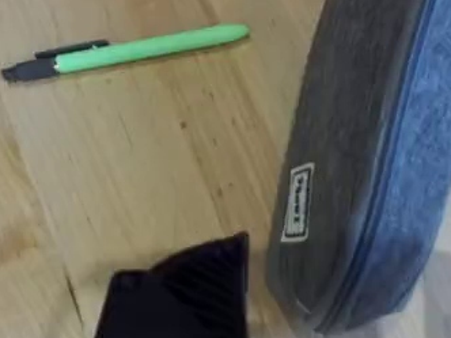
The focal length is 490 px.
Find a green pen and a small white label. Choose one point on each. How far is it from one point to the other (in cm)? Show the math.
Green pen: at (87, 56), depth ≈ 29.0 cm
Small white label: at (296, 231), depth ≈ 22.8 cm
Gap across the image ≈ 15.5 cm
Depth gap = 29.0 - 22.8 = 6.2 cm
Total distance = √(gap across the image² + depth gap²) = √(15.5² + 6.2²) = 16.7 cm
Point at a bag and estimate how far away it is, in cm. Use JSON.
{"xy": [395, 52], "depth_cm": 18.3}
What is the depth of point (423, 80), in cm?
18.7
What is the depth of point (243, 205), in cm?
28.0
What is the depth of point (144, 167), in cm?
28.6
